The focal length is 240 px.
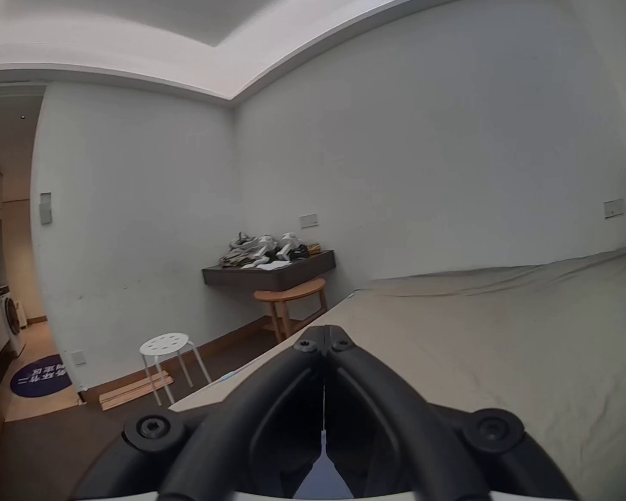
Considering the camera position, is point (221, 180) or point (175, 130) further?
point (221, 180)

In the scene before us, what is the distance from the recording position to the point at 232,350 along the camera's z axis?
2.000 meters

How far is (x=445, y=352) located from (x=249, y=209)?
2.113 meters

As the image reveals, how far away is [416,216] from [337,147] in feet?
2.459

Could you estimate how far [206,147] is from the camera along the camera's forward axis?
6.685 feet

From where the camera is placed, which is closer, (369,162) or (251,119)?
(369,162)

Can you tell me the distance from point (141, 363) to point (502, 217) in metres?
2.631

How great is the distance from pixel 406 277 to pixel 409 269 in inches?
2.31

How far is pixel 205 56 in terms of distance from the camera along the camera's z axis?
5.307 ft

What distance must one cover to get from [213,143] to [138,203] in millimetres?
948

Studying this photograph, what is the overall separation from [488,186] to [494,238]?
12.11 inches

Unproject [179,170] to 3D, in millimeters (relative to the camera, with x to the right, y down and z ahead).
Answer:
(-1167, -657, 1841)

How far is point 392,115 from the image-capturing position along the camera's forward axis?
1.380 metres

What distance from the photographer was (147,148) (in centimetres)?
160.5

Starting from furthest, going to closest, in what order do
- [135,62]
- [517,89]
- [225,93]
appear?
[225,93]
[135,62]
[517,89]

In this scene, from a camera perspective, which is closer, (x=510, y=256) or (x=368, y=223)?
(x=510, y=256)

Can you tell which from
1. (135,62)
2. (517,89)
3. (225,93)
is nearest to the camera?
(517,89)

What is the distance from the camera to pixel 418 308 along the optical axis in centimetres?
105.5

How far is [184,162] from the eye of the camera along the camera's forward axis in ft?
6.174

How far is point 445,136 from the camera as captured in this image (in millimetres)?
1225

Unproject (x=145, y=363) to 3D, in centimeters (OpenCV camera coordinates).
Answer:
(-99.6, 70.1, 115.7)

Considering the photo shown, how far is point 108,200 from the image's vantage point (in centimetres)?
137.5

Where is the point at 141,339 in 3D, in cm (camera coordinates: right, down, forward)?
(-128.4, 70.5, 149.1)
